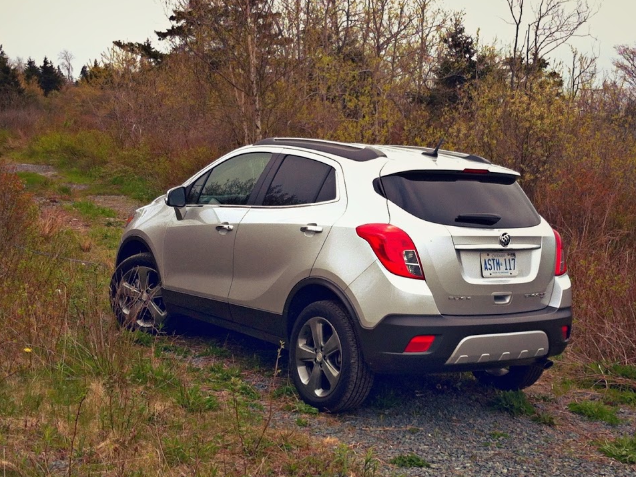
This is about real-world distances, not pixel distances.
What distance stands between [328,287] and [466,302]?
0.91 metres

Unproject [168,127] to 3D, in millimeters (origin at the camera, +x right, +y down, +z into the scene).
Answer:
(-5012, -3735, 27013)

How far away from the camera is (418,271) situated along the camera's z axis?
16.1ft

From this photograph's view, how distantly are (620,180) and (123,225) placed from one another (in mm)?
9157

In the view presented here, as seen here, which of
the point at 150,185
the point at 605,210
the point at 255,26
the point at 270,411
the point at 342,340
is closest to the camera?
the point at 270,411

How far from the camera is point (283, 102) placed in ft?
56.8

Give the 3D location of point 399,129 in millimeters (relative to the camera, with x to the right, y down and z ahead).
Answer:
(1645, -2208, 15938)

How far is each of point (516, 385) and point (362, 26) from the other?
17262 mm

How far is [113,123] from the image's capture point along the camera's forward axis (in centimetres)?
2999

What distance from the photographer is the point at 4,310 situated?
6.15m

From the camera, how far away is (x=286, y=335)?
5697 millimetres

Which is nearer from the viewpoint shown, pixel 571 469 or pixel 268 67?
pixel 571 469

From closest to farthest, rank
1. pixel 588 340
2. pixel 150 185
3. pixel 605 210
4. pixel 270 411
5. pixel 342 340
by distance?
pixel 270 411 → pixel 342 340 → pixel 588 340 → pixel 605 210 → pixel 150 185

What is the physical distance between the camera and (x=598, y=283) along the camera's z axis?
8324 mm

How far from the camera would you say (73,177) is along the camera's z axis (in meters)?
24.2

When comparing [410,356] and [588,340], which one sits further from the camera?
[588,340]

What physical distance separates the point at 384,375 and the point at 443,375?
584mm

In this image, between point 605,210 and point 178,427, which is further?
point 605,210

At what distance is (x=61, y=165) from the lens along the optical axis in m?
27.7

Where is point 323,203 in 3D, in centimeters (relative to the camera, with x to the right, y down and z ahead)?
(4, -24, 553)

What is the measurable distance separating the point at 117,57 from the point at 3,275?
88.1 feet

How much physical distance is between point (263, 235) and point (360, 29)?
676 inches

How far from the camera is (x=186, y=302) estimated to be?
6.78 metres
